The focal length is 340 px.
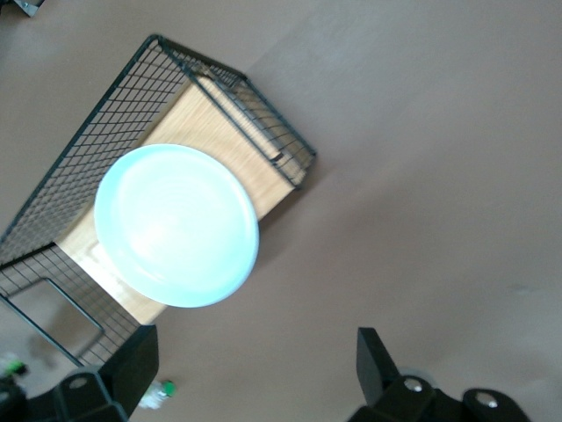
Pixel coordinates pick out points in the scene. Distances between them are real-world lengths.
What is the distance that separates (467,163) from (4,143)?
2.418 ft

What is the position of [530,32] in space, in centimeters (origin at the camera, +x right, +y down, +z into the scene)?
(30.5, -22.2, 41.5)

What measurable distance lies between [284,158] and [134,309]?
0.288 m

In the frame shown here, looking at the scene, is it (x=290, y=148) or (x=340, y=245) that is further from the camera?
(x=340, y=245)

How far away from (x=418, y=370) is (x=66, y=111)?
28.28 inches

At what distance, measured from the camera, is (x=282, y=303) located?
57.5cm

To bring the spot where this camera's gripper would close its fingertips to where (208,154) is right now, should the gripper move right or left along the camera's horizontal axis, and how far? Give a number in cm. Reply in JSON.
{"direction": "left", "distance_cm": 6.7}

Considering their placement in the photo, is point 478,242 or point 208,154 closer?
point 208,154

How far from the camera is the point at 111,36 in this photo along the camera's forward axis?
495 millimetres

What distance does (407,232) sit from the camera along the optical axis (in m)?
0.508

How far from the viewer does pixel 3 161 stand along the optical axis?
22.87 inches

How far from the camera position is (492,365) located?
1.800 feet

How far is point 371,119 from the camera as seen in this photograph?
47.2 cm

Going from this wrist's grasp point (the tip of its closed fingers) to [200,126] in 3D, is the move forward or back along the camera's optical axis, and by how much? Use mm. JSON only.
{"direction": "forward", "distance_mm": 184}

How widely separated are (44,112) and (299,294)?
510 mm

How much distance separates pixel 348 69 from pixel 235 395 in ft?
1.975

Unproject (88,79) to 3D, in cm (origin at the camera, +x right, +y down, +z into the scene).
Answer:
(-30.0, -20.4, 51.8)

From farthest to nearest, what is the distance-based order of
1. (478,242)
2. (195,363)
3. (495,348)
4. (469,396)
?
(195,363), (495,348), (478,242), (469,396)

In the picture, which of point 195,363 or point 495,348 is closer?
point 495,348

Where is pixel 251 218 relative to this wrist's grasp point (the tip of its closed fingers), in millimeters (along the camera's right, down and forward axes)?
(-22, -53, 193)

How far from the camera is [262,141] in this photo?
1.020 ft

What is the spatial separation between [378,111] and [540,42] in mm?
205

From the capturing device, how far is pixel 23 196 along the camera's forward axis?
59.5 cm

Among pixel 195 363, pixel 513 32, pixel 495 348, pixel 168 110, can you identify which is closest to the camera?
pixel 168 110

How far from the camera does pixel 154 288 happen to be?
40.6cm

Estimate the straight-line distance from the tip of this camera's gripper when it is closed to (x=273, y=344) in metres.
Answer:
0.470

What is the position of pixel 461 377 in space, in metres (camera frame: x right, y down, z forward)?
(0.298, 0.276, 0.563)
